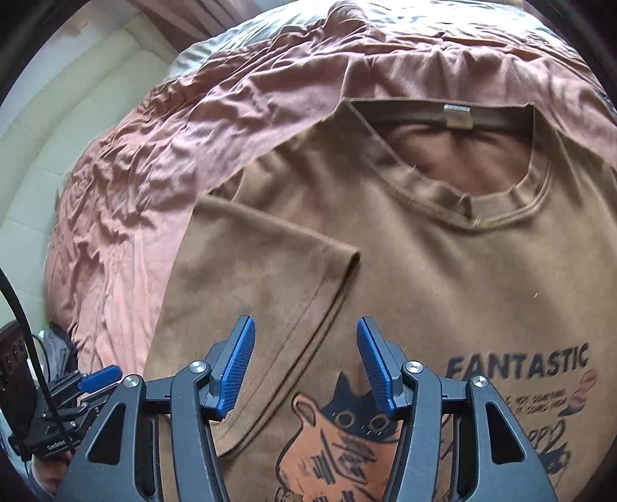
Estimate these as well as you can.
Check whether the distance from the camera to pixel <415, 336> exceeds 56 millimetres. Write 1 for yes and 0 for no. 1
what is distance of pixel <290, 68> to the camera 269 millimetres
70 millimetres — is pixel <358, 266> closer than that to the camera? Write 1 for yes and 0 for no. 0
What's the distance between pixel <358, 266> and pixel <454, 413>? 103 millimetres
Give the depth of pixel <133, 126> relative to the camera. 476 millimetres
